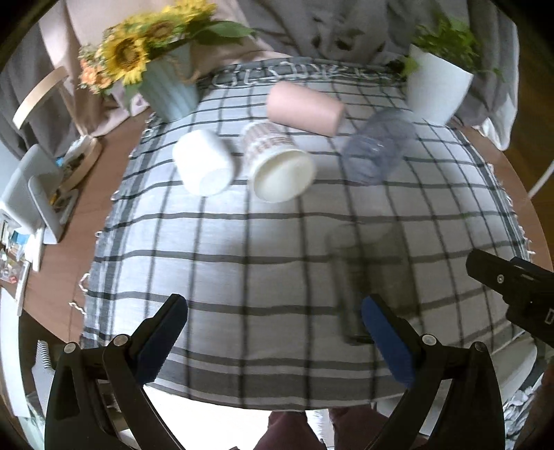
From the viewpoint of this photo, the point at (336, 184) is 9.9 inches away.
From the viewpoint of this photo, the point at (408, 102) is 13.1 inches away.
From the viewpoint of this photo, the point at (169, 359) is 6.9 inches away.
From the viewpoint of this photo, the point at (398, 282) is 7.5 inches away.
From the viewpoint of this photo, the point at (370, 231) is 8.7 inches away.
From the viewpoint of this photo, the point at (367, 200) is 9.4 inches away.
